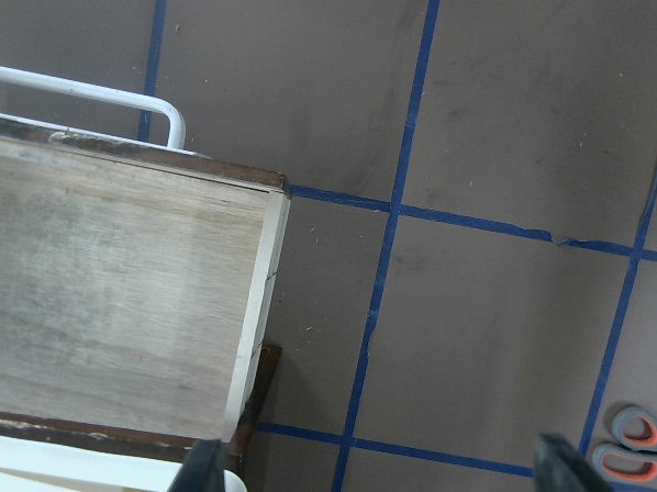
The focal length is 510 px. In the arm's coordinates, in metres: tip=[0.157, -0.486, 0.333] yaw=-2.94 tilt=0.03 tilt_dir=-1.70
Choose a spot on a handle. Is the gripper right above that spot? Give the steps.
Handle: at (75, 88)
Spot straight below the gripper: (349, 299)
Offset right in the picture ≈ -0.177 m
Offset up in the picture ≈ 0.163 m
Picture right, in the arm's axes = (cos(yaw), sin(yaw)) = (cos(-2.94), sin(-2.94)) = (-0.980, -0.200)
Picture up, in the arm's axes = (-sin(yaw), cos(yaw)) = (0.200, -0.980)
Move = offset right × picture right + offset up × picture up = -0.177 × (-0.980, -0.200) + 0.163 × (0.200, -0.980) = (0.206, -0.124) m
New position = tip + move = (0.157, -0.486) + (0.206, -0.124) = (0.363, -0.610) m
Distance to move = √(0.206² + (-0.124)²) = 0.240 m
Lined up (within 0.02 m)? 0.240 ≥ 0.02, so no
